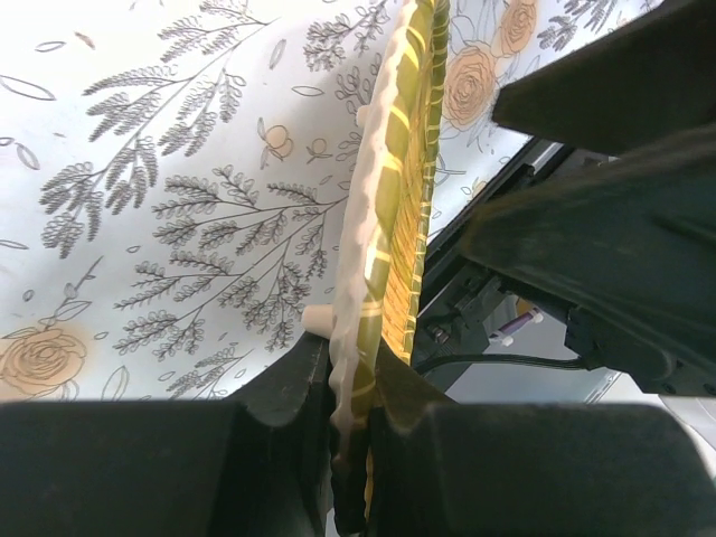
The range offset of pixel column 486, row 192 beyond pixel column 205, row 40 is 126 mm.
The range offset of pixel column 182, row 147 beyond pixel column 122, row 72 is 21 mm.
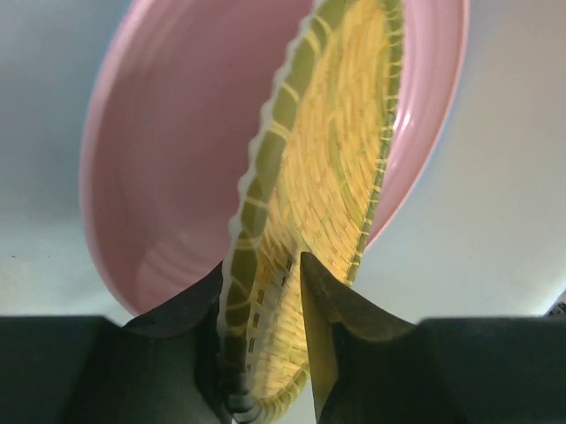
The range offset of pixel column 63, row 244 beyond pixel column 290, row 273 is 24 mm.
The range offset of pixel column 426, row 255 beyond pixel column 418, row 148 is 35 mm.
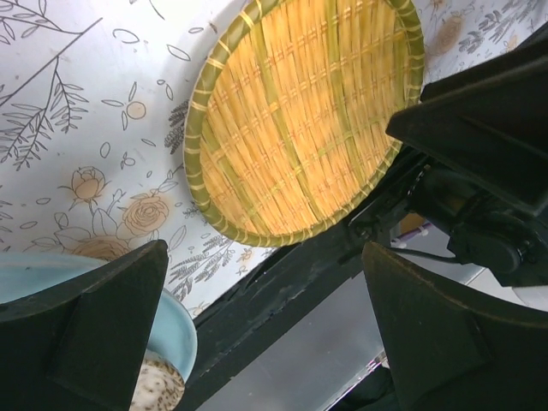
The range offset of pixel column 324, row 112 beyond pixel column 93, row 238 is 29 mm.
The range offset of pixel column 238, row 341 beyond pixel column 341, row 163 is 91 mm.
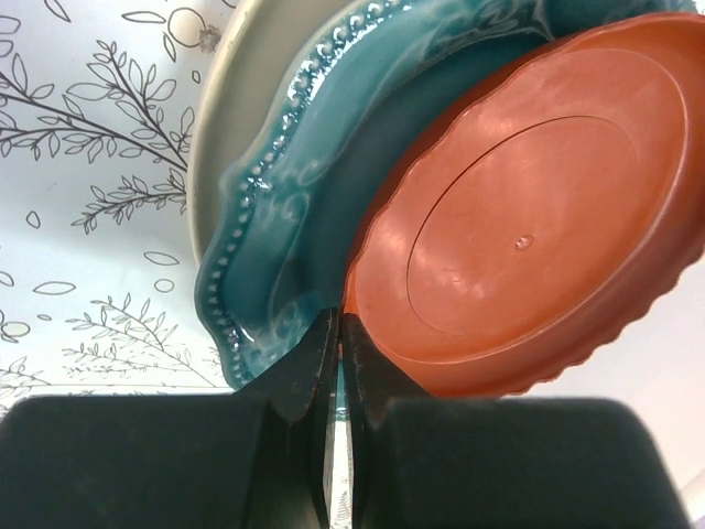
The range offset of pixel column 79, row 338 beyond pixel column 80, row 40 is 46 mm.
The range offset of pixel column 318, row 200 beyond pixel column 185, row 49 is 22 mm.
